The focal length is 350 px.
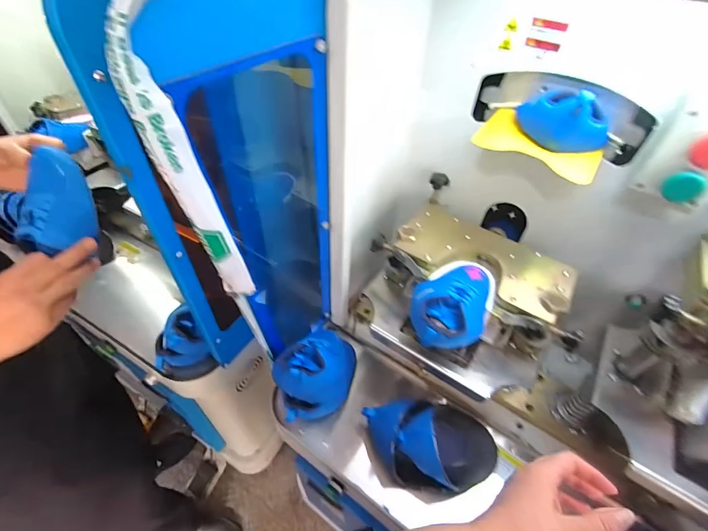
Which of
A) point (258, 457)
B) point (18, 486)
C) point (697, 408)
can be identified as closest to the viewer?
point (697, 408)

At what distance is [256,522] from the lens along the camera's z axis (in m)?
1.174

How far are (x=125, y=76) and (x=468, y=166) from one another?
56.0 cm

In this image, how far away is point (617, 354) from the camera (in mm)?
525

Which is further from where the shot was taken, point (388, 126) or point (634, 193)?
point (388, 126)

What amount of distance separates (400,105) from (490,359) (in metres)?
0.461

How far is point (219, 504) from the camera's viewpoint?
1.189 m

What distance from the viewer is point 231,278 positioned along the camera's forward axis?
15.61 inches

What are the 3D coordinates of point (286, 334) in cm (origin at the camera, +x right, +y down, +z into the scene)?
(-16.0, 16.4, 83.0)

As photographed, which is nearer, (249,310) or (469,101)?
(249,310)

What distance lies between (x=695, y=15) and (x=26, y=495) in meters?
1.267

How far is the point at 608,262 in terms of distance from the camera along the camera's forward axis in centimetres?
58.3

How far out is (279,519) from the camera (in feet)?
3.883

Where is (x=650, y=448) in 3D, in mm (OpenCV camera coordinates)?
(367, 227, 432)

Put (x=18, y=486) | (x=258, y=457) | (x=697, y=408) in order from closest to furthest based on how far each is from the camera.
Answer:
(x=697, y=408) → (x=18, y=486) → (x=258, y=457)

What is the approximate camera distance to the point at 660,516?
52.8cm

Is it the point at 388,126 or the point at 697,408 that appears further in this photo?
the point at 388,126

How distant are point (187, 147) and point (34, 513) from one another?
2.280ft

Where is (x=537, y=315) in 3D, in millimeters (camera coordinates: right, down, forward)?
(271, 75, 517)

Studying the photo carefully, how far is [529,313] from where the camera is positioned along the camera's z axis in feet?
1.684

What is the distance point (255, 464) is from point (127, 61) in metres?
1.217

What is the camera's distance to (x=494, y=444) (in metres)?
0.604

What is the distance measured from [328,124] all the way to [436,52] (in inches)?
10.10
